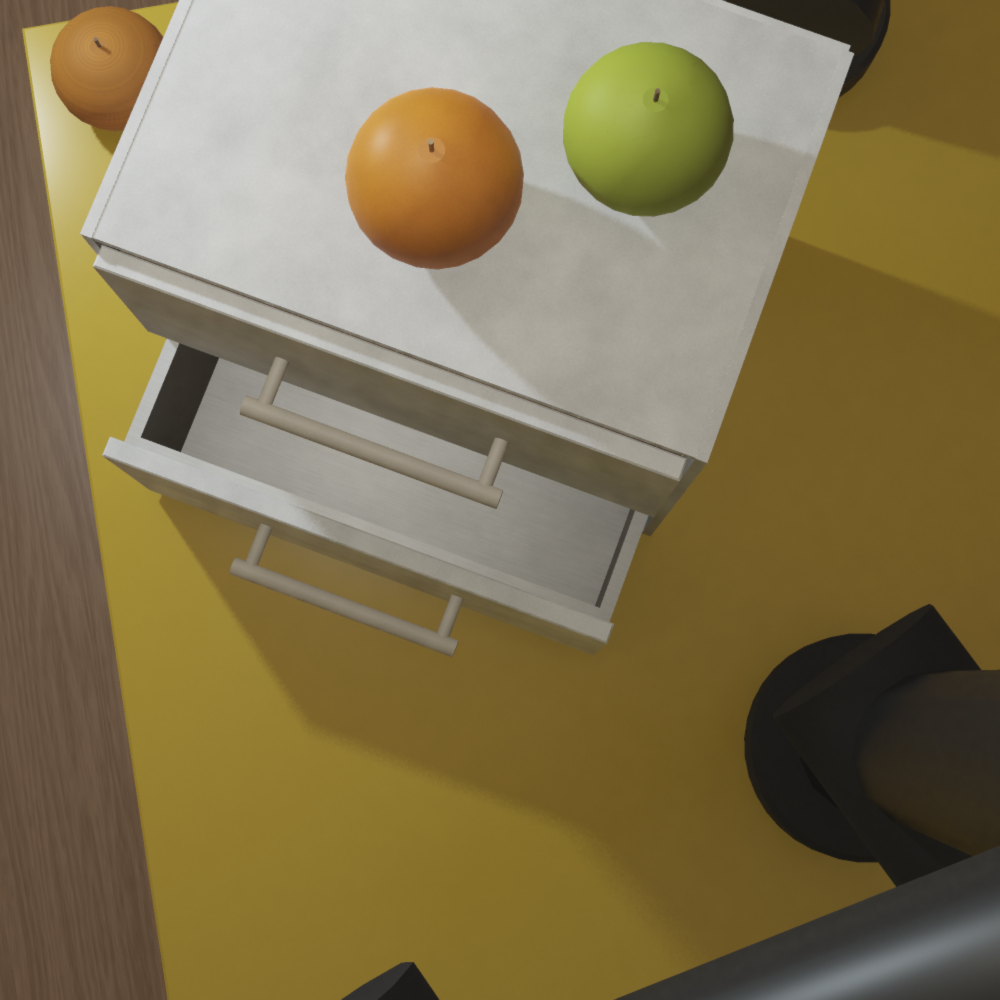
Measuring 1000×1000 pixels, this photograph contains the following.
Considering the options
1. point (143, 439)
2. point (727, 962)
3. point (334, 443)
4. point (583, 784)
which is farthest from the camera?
point (583, 784)

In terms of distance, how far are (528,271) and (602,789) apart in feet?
1.281

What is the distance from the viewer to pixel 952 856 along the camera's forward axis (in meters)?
0.839

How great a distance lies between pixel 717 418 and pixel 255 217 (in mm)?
248

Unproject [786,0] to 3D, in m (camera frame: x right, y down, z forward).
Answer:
(0.172, -0.300, 0.975)

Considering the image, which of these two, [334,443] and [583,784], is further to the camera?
[583,784]

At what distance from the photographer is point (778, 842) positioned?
1.039m

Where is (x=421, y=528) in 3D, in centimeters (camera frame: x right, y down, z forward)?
(-5.1, 1.9, 105.9)

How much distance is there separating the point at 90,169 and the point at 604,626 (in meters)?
0.485

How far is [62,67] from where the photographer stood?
1.045 metres

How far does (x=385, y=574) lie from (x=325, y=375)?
7.82 inches

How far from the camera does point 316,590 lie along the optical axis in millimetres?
984

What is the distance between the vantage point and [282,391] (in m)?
1.071

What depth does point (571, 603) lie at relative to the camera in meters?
0.947

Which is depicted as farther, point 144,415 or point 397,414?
point 144,415

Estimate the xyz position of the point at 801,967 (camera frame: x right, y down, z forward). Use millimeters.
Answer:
(67, 103, 359)

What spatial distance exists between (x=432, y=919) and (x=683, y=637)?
0.242 m

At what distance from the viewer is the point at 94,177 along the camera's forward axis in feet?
3.615

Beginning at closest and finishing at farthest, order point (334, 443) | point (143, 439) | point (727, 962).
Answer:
point (727, 962) < point (334, 443) < point (143, 439)

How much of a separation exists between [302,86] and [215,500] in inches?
10.14

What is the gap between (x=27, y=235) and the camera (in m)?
1.764

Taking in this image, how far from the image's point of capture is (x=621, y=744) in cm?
104.8
